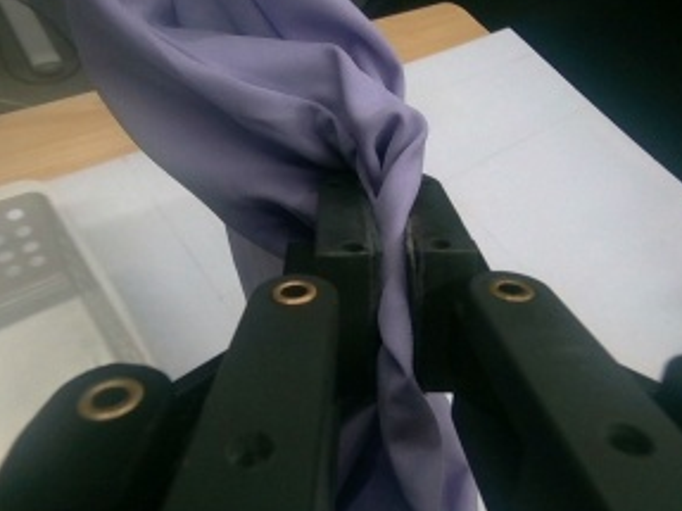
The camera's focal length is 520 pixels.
### Which one is farther, camera-wise: point (324, 284) or the cloth at (250, 84)? Answer in a sentence.
Of point (324, 284) and the cloth at (250, 84), the more remote from the camera is the cloth at (250, 84).

### How long would a straight line from point (324, 284) to the cloth at (250, 84) be? Tell me briefly.
Straight-line distance, point (324, 284) to the cloth at (250, 84): 0.059 m.

### Are the camera and point (364, 300) more than 0.2 m apart?
no

### Which of these is closer to the viewer: point (628, 307) or point (557, 122)? Answer in a sentence.
Of point (628, 307) and point (557, 122), the one in front from the camera's view is point (628, 307).

### Depth comparison between point (110, 198) and point (595, 229): which is farther? Answer in a sentence.
Of the pair point (110, 198) and point (595, 229), the one farther out is point (595, 229).

